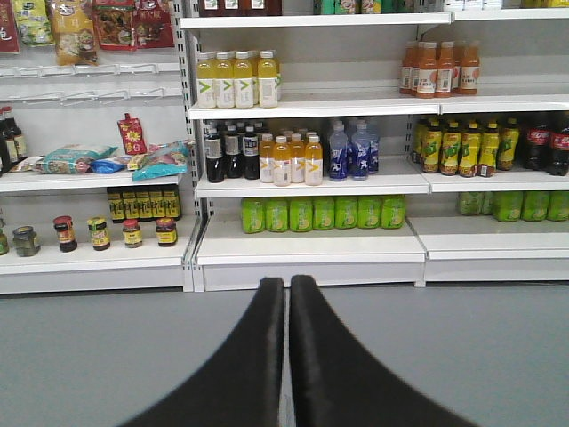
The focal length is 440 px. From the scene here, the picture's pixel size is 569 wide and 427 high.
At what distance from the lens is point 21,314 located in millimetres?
1660

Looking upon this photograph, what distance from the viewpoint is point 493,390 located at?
4.164 ft

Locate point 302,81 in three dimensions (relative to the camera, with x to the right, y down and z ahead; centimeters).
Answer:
(8.2, -48.5, 179.9)

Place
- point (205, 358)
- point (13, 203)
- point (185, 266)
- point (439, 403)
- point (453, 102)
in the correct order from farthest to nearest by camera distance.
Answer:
point (13, 203), point (185, 266), point (453, 102), point (205, 358), point (439, 403)

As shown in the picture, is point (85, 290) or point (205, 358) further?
point (85, 290)

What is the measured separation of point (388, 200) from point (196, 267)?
0.81m

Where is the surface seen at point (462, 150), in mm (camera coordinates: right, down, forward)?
(677, -185, 1659)

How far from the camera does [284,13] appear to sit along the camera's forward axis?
1.63 metres

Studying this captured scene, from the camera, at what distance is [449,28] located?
5.583 ft

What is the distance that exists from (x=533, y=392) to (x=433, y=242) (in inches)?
24.57

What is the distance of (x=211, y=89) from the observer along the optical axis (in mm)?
1510

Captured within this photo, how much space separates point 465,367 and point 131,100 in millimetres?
1575

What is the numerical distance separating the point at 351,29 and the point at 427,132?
1.620ft

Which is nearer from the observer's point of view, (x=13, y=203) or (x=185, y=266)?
(x=185, y=266)

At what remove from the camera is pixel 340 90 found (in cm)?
180.2

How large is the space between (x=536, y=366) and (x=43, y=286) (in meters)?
1.74

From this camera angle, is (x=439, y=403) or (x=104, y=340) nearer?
(x=439, y=403)

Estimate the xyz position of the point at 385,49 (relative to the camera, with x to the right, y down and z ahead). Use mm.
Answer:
(407, -597, 1748)

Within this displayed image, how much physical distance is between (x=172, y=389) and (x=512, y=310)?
3.935 feet

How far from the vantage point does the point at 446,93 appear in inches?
63.76

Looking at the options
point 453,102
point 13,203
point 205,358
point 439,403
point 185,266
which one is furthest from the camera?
point 13,203

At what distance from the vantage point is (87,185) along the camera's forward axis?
1617mm

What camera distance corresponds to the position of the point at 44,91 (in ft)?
5.88
